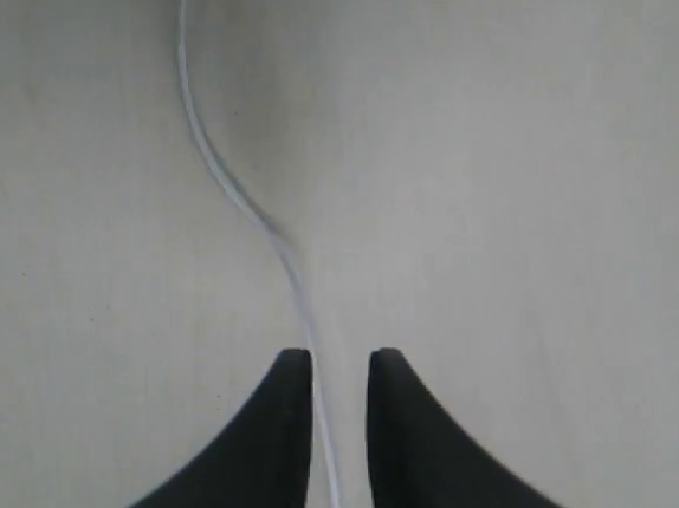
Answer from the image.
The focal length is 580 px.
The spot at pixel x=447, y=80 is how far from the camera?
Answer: Approx. 7.3 inches
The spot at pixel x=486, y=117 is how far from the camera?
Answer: Approx. 7.3 inches
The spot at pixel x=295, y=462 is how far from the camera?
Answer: Approx. 3.5 inches
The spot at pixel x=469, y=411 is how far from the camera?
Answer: Approx. 6.9 inches
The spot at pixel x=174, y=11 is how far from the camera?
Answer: Approx. 6.7 inches
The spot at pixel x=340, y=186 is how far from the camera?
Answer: Approx. 6.8 inches
